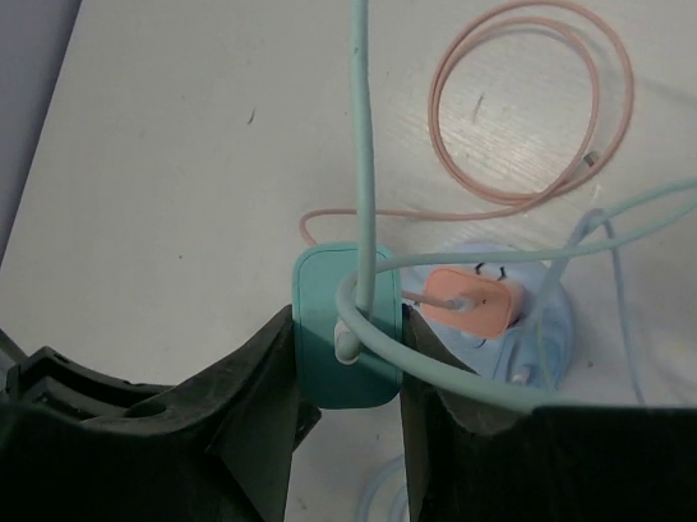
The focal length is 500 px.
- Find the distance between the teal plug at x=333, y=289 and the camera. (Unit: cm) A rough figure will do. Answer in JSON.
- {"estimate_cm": 13}
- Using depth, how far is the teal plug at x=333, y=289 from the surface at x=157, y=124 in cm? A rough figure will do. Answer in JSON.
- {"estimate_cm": 34}
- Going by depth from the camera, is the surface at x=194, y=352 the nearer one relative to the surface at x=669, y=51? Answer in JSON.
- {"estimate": false}
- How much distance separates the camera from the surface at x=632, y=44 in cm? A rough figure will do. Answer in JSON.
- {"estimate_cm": 26}
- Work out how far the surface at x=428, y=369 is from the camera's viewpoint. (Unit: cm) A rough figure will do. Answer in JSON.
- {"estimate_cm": 9}
